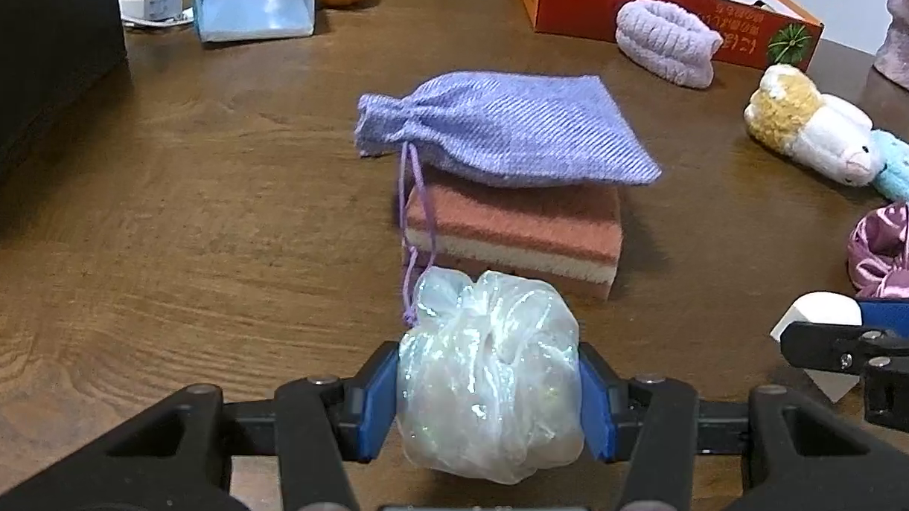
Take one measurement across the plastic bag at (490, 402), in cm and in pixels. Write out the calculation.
True size ≈ 5.4 cm
Edge pixels: (486, 479), (497, 272)
Apparent size = √((497 - 486)² + (479 - 272)²) = 207 px
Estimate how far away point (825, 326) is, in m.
0.176
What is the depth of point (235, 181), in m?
0.290
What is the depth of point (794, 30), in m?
0.512
